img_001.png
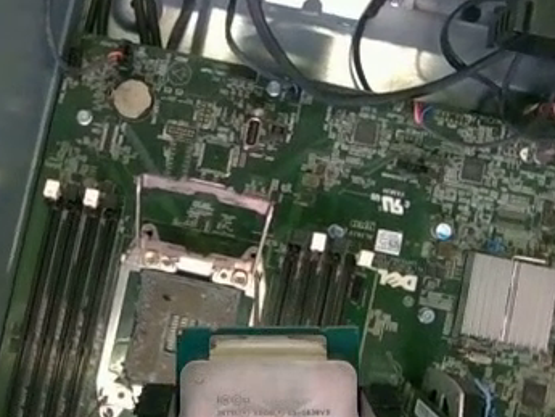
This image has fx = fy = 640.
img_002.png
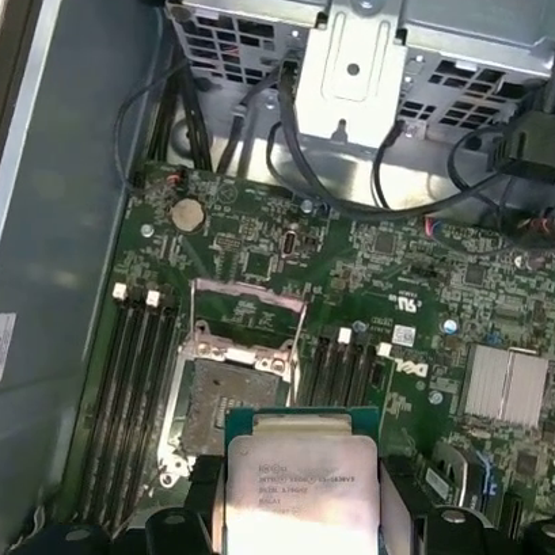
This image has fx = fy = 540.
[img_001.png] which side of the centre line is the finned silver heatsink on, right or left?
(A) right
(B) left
A
